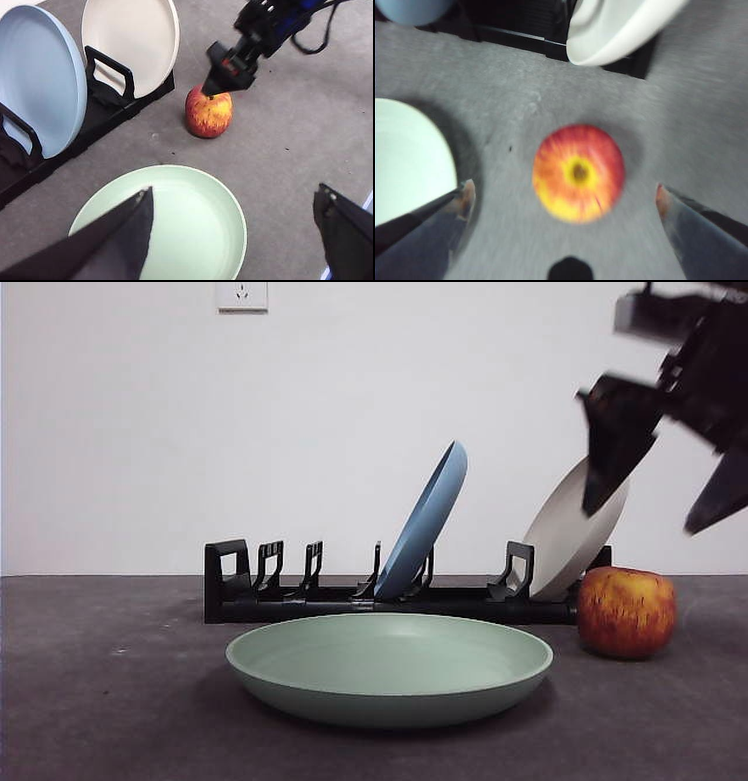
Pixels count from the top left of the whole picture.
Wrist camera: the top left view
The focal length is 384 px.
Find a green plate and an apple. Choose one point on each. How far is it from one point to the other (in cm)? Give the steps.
Green plate: pixel (169, 248), depth ≈ 44.2 cm
Apple: pixel (208, 111), depth ≈ 53.3 cm
Difference in the image plane ≈ 16.3 cm
Depth difference = 53.3 - 44.2 = 9.1 cm
Straight-line distance = sqrt(difference in the image plane^2 + depth difference^2) = sqrt(16.3^2 + 9.1^2) = 18.7 cm
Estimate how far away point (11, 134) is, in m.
0.537
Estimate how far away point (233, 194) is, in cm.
50.4
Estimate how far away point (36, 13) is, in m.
0.487
